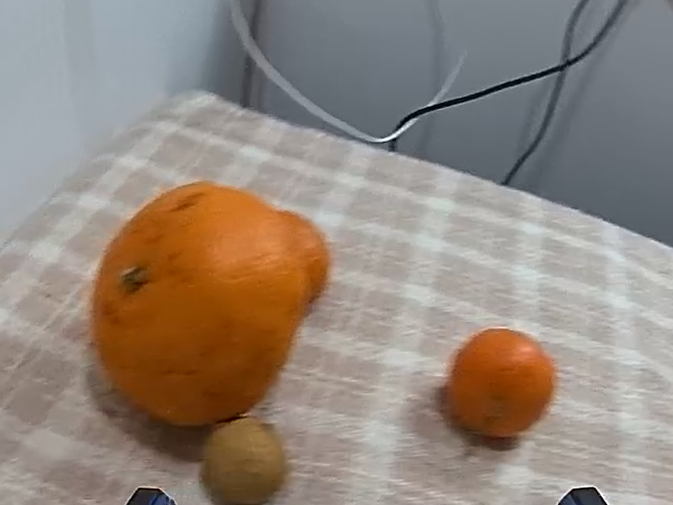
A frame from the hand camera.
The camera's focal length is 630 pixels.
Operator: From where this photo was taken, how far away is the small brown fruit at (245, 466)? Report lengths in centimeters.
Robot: 17.0 centimeters
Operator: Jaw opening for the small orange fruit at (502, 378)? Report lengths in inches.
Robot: 1.4 inches
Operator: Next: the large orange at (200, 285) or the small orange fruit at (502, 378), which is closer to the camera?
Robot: the large orange
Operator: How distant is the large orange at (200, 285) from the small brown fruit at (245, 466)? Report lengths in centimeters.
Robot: 5.1 centimeters
